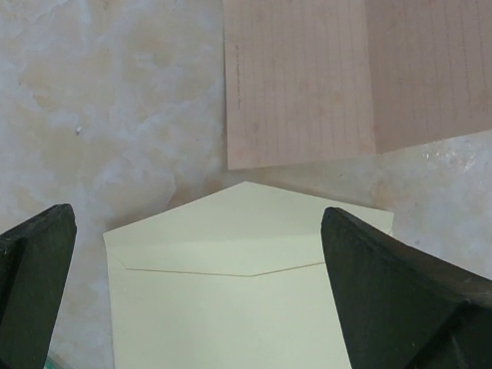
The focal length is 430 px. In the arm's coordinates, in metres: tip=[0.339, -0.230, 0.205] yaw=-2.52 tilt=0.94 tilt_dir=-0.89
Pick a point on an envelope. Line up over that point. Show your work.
Envelope: at (224, 315)
Spot straight below the gripper: (214, 205)
Offset right in the image: about 0.006 m
Offset up in the image: about -0.086 m
Image right, in the arm's axes = (cos(yaw), sin(yaw)) = (cos(-2.52), sin(-2.52)) = (-0.813, -0.582)
Image up, in the arm's axes = (-sin(yaw), cos(yaw)) = (0.582, -0.813)
Move = offset right * image right + offset up * image up = 0.006 * (-0.813, -0.582) + (-0.086) * (0.582, -0.813) = (-0.055, 0.066) m
Goal = tip + move = (0.339, -0.230) + (-0.055, 0.066) = (0.284, -0.164) m
Length of the move = sqrt((-0.055)^2 + 0.066^2) = 0.086 m
Already lined up (within 0.02 m)? 0.086 >= 0.02, so no
